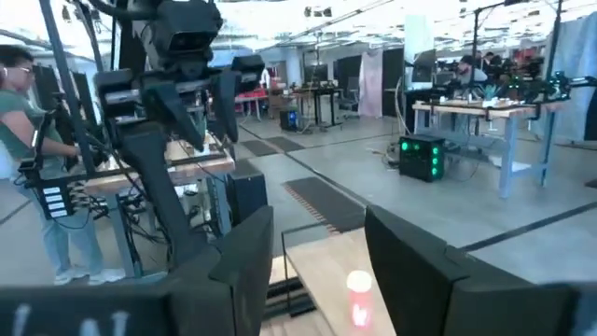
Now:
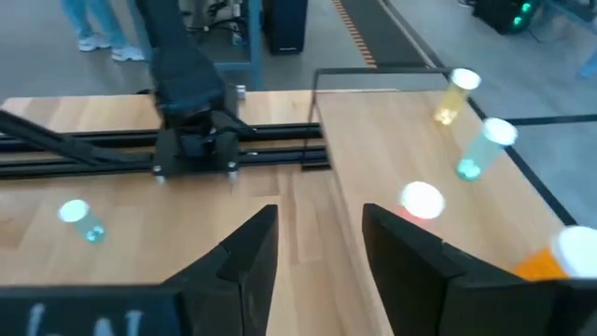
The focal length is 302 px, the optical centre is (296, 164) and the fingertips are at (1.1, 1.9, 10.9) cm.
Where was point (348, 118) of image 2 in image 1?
[312, 257]
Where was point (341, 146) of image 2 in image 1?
[312, 275]
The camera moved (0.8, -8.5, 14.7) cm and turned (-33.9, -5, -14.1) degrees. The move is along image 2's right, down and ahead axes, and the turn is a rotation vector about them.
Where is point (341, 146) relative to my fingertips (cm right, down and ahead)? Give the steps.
In image 1: (312, 275)
Lens distortion: small
Without the rotation = (312, 275) rotated by (33.9, 5, 14.1) degrees = (333, 96)
Shift in y = 96 - 146 = -50 px
Pixels from centre = 96 - 164 = -68 px
Depth = (focal length * move down - pixels from centre * move ahead) / shift = (302 * (-8.5) - (-68) * 14.7) / (-50) = (-2567 - (-999.6)) / (-50) = -1567.4 / (-50) = 31.3 cm
Right of the camera = (x - centre x) * depth / focal length = (341 - 296) * 31.3 / 302 = 4.7 cm
Down from the camera = (y - centre y) * depth / focal length = (146 - 164) * 31.3 / 302 = -1.9 cm
From the fingertips = (right, down, depth) - fingertips = (4.7, -1.9, 31.3) - (1.1, 1.9, 10.9) = (3.6, -3.8, 20.4) cm
Would closing now pinch that exact spot? no
